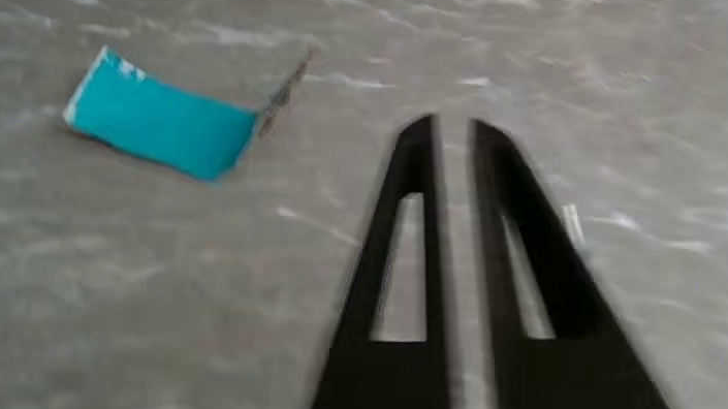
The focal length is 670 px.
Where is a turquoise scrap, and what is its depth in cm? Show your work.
Pixel: (162, 123)
Opposite edges: (65, 110), (274, 117)
Apparent span = sqrt((274 - 65)**2 + (117 - 110)**2) = 209 px
Real span ~ 9.0 cm
Distance from the camera = focal length * real span / apparent span = 670 * 9.0 / 209 = 28.9 cm
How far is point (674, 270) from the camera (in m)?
0.34
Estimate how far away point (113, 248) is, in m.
0.27
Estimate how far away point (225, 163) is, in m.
0.30
